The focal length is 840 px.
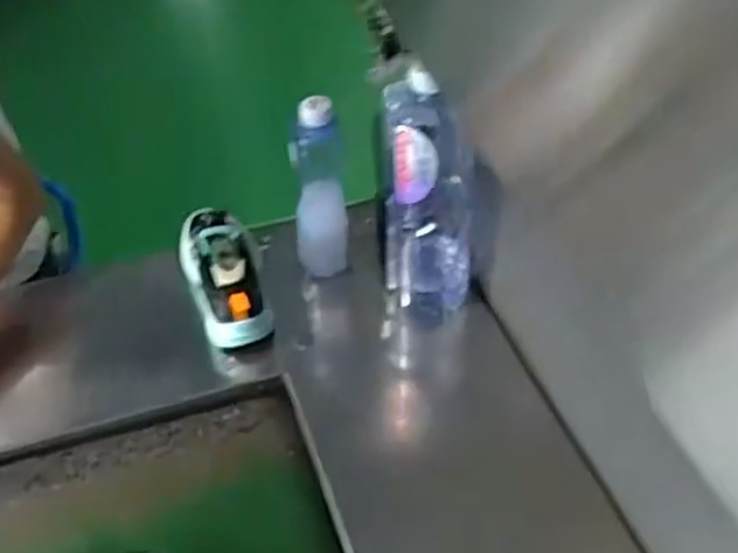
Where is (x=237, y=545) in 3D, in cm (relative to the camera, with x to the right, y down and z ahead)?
(-12.4, 25.4, 78.5)

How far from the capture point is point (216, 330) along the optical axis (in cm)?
91.4

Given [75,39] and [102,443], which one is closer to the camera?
[102,443]

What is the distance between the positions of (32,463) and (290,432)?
26.6cm

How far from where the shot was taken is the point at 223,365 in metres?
0.922

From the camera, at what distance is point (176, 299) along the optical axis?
3.255 feet

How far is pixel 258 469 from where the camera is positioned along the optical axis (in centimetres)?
83.8

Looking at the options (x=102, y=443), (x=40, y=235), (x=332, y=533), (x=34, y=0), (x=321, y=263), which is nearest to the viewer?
(x=332, y=533)

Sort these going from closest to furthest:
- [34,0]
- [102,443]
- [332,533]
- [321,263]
[332,533]
[102,443]
[321,263]
[34,0]

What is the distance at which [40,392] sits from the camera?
3.608 feet

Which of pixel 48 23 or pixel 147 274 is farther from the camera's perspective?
pixel 48 23

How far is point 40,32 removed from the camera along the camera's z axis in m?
1.744

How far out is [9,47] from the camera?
173.1cm

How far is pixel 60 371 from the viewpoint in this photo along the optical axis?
110.7 cm

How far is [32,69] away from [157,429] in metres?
1.192

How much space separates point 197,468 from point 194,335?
0.201m

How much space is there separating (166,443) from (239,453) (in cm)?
7.9

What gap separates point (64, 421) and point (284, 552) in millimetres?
480

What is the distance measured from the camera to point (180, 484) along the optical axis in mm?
837

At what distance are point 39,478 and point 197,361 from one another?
0.783ft

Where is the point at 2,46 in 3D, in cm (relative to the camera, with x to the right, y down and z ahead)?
(-77.0, -48.5, 172.5)

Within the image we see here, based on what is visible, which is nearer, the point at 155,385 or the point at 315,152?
the point at 315,152

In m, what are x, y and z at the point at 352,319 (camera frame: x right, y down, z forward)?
(-0.022, 0.053, 1.044)
